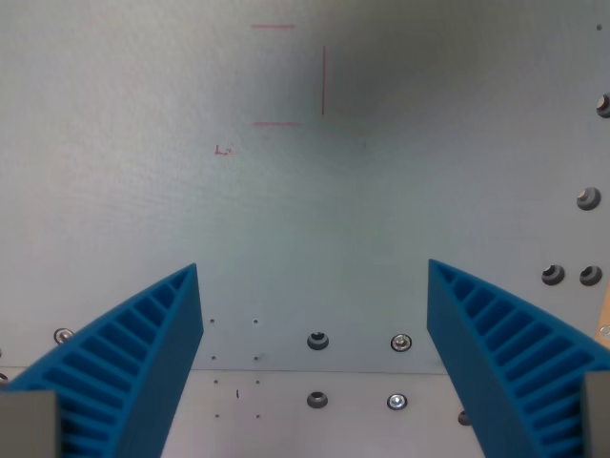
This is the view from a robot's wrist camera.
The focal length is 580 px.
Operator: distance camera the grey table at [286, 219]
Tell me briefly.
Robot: 41.1 centimetres, roughly.
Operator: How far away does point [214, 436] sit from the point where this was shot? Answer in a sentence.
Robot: The depth is 48.5 centimetres.
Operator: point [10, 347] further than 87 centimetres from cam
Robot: Nope
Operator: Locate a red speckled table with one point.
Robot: I'd need a view that shows the red speckled table, and this one doesn't.
